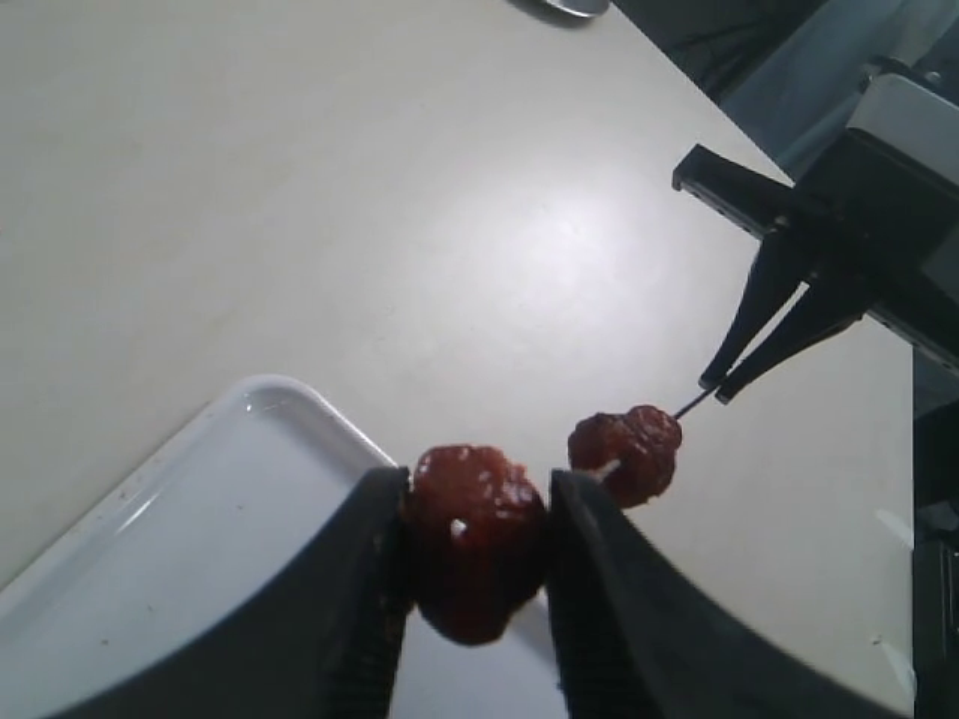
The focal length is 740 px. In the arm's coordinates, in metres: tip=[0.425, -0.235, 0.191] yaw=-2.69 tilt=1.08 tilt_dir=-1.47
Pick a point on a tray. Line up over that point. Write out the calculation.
Tray: pixel (221, 508)
Going straight down, the gripper lands at: (486, 522)
Offset right in the image ≈ 0.006 m, ignoring height (the point only appears left of the landing spot because of the viewpoint)
Offset up in the image ≈ 0.074 m
Image right, in the arm's axes = (cos(yaw), sin(yaw)) = (cos(-2.69), sin(-2.69)) = (-0.900, -0.436)
Image up, in the arm's axes = (-sin(yaw), cos(yaw)) = (0.436, -0.900)
Move = offset right × image right + offset up × image up = 0.006 × (-0.900, -0.436) + 0.074 × (0.436, -0.900) = (0.027, -0.069) m
New position = tip + move = (0.425, -0.235) + (0.027, -0.069) = (0.452, -0.304) m
Length of the move = √(0.027² + (-0.069)²) = 0.074 m
Lined up before the move (within 0.02 m)? 0.074 ≥ 0.02, so no
